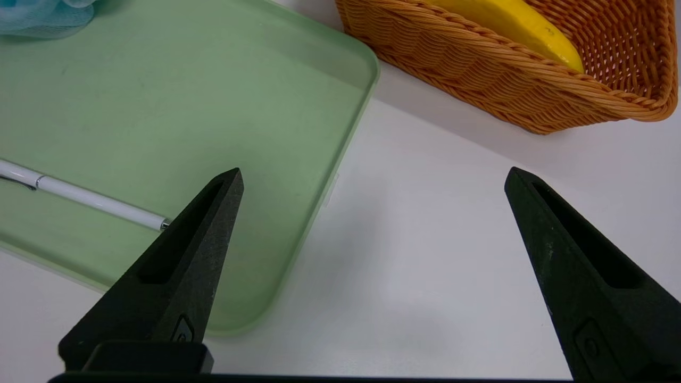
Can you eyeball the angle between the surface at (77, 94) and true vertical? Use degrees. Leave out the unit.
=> 89
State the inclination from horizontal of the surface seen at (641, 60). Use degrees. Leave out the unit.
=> 65
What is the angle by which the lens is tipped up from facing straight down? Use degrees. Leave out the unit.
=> 26
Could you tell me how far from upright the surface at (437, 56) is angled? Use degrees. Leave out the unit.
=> 23
